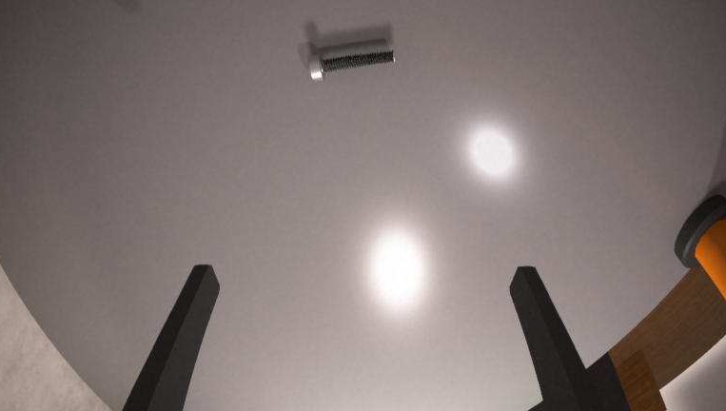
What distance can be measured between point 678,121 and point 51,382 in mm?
1068

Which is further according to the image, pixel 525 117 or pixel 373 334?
pixel 373 334

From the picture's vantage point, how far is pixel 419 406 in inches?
17.77

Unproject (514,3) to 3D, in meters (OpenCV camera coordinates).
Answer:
(0.083, -0.112, 0.152)

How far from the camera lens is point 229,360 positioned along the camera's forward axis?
38.0cm

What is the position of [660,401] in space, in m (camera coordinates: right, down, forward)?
(2.113, 1.384, 1.445)

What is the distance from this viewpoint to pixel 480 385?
0.409 meters

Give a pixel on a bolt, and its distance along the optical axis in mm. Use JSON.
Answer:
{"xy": [346, 62], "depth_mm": 168}

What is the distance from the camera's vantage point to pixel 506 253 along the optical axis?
10.18 inches

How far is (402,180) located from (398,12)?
106mm

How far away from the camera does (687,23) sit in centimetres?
13.4

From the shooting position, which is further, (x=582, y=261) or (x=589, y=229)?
(x=582, y=261)

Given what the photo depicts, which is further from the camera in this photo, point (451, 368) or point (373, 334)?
point (451, 368)

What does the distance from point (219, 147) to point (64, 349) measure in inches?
26.21

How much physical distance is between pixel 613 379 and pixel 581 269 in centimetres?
152.5

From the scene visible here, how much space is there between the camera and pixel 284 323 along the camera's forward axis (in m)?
0.322

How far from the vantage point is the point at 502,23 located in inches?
6.27

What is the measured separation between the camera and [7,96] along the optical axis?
173 millimetres
